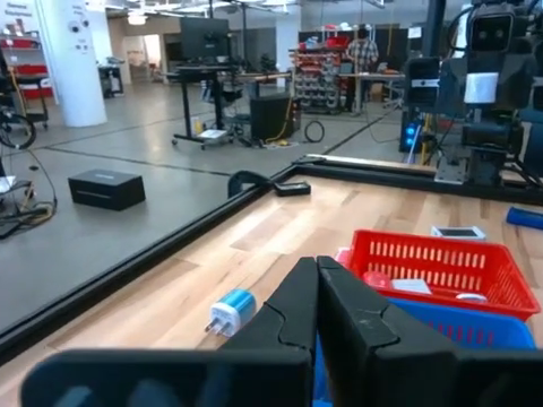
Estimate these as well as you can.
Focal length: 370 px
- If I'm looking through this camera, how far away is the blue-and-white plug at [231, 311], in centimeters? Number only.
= 32.9
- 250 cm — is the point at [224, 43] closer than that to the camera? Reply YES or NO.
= NO.
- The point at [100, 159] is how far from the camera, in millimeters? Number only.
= 3962
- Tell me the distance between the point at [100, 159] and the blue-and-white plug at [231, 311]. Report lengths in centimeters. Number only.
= 409.0
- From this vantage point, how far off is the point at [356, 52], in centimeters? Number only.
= 475.9
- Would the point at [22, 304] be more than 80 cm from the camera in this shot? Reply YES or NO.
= YES.
